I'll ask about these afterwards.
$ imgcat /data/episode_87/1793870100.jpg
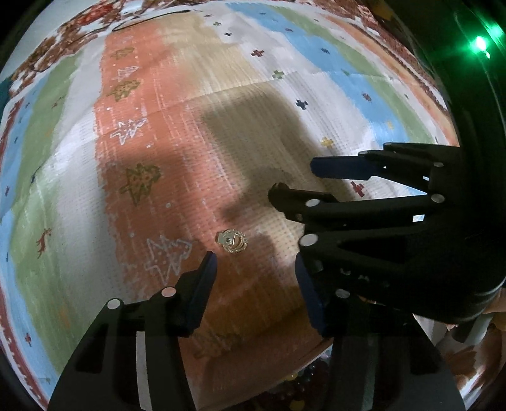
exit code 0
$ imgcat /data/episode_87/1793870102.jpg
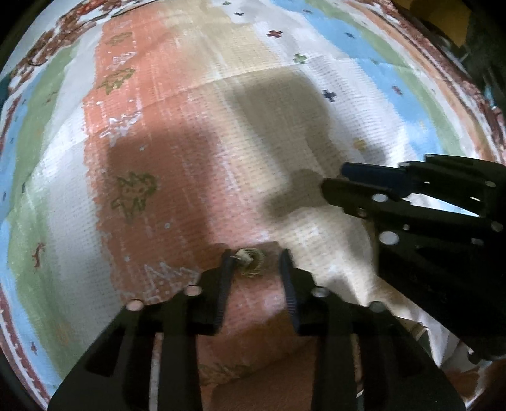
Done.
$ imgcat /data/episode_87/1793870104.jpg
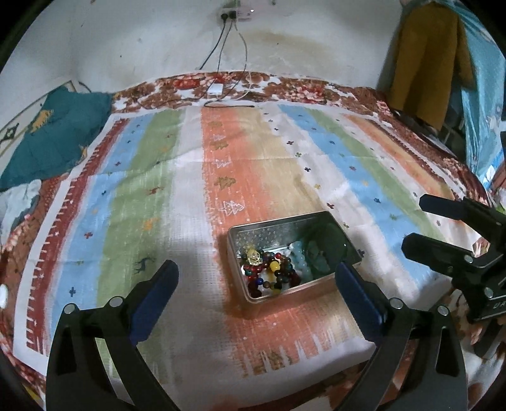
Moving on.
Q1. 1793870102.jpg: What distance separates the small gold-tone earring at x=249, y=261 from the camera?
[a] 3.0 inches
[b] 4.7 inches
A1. b

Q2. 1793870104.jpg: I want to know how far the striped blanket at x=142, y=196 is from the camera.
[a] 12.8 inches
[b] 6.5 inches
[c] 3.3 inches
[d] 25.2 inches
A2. a

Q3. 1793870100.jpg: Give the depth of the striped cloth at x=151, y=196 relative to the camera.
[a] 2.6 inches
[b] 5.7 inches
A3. b

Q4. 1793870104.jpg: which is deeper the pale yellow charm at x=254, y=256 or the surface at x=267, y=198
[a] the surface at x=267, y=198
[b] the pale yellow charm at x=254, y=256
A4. a

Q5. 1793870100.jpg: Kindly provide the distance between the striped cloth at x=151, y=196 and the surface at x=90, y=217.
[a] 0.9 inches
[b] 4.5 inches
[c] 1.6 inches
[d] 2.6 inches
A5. d

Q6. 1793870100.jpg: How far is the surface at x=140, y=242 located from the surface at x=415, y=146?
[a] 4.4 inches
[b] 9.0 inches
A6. b

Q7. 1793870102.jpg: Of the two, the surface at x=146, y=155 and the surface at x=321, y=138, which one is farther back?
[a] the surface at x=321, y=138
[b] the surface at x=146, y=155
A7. a

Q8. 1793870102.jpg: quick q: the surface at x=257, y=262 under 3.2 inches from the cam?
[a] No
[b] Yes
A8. a

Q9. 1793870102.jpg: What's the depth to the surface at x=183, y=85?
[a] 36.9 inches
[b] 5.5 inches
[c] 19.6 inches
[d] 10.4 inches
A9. b

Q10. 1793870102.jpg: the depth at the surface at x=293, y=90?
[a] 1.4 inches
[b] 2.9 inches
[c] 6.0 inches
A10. c

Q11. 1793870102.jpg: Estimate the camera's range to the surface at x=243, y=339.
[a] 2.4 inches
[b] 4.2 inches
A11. b

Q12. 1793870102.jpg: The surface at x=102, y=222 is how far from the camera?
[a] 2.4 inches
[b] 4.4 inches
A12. b

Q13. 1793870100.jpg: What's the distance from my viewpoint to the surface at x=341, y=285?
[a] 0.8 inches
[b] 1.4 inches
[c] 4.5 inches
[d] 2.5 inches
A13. d

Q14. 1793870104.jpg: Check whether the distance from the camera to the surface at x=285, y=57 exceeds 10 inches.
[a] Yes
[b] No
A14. a

